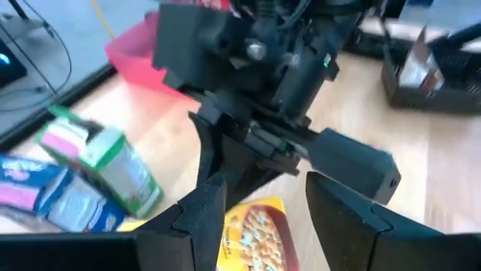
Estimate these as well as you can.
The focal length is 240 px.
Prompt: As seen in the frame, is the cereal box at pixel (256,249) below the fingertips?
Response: Yes.

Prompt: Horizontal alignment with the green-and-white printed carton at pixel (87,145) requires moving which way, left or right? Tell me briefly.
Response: My answer: left.

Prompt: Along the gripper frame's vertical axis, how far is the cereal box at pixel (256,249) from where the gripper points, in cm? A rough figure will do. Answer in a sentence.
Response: In the gripper's own frame, the vertical correction needed to align with the cereal box at pixel (256,249) is 7 cm down.

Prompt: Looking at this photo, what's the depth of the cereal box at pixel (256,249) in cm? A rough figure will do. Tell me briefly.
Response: Roughly 16 cm from the viewpoint.

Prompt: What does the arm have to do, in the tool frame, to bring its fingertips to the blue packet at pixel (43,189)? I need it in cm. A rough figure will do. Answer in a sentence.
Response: Go 15 cm left, 4 cm down and 5 cm forward.

